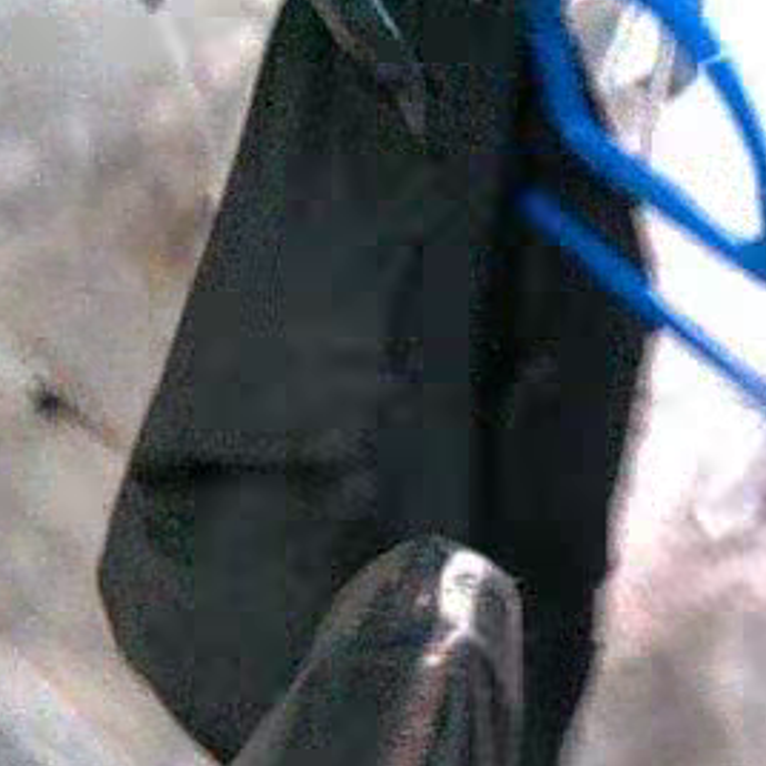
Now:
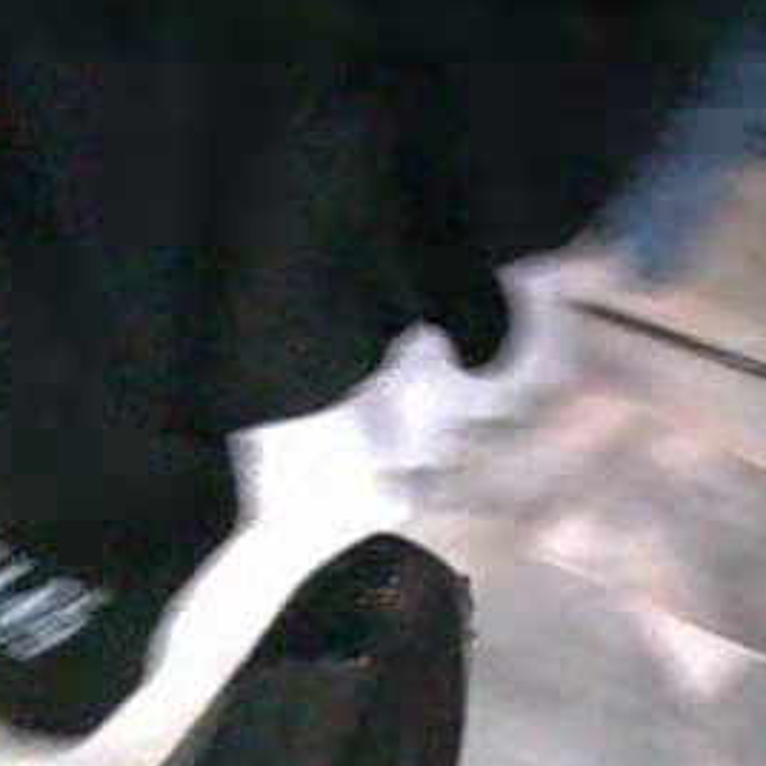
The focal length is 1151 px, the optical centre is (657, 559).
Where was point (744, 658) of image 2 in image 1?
out of view
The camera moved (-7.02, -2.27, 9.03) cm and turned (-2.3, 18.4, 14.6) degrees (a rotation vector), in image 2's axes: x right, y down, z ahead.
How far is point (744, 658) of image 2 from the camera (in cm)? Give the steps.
In image 1: out of view, so can't triangulate
Depth by eye ≈ 112.3 cm
